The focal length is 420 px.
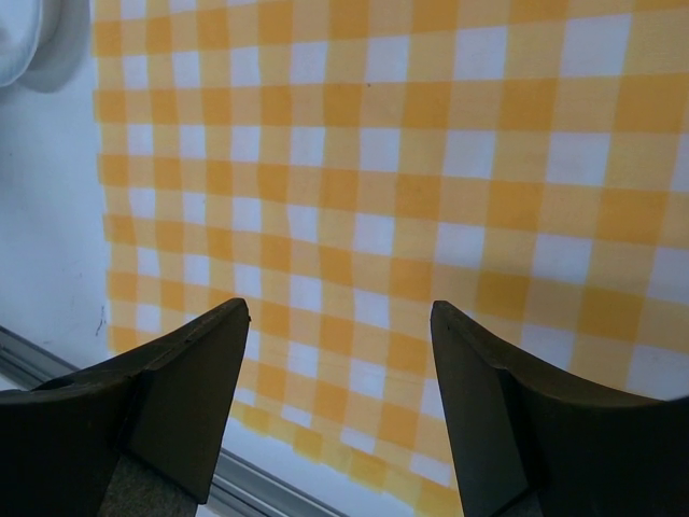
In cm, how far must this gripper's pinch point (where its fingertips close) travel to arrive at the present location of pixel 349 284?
12.9

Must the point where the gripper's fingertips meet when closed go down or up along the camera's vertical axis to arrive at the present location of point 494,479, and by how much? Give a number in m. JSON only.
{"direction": "down", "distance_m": 0.025}

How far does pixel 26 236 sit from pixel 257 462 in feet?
1.216

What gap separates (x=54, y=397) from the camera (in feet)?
0.204

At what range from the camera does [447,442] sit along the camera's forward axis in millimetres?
262

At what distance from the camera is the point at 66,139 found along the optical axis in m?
0.407

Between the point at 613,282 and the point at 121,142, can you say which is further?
the point at 121,142

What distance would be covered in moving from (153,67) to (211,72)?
59 millimetres

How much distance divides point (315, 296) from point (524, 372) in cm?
21.8

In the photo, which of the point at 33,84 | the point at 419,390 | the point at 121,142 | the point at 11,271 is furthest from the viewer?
the point at 11,271

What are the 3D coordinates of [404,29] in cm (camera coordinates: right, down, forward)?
(2.8, -12.6, 23.3)

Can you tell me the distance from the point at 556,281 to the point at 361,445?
172 millimetres

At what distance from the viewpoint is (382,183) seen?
25.5 centimetres

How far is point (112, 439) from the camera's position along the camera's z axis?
68mm

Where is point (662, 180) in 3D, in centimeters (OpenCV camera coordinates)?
(14.0, -3.4, 19.0)

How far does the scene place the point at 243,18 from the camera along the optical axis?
27.9 cm

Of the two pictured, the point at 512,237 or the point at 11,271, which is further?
the point at 11,271

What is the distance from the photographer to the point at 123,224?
364 mm

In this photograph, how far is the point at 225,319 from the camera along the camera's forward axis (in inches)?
4.88

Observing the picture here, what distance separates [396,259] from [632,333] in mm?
129

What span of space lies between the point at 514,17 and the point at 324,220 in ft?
0.505

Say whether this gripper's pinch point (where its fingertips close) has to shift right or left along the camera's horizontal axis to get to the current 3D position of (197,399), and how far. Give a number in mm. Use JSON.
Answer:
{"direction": "left", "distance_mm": 32}

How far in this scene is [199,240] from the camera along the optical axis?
334 mm

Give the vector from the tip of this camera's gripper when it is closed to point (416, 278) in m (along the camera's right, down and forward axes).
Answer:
(0.043, -0.005, 0.107)

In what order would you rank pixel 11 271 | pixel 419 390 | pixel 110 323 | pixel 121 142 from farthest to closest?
pixel 11 271 → pixel 110 323 → pixel 121 142 → pixel 419 390

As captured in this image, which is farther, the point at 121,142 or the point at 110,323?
the point at 110,323

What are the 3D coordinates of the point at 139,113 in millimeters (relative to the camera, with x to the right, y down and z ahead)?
(-174, -115, 338)
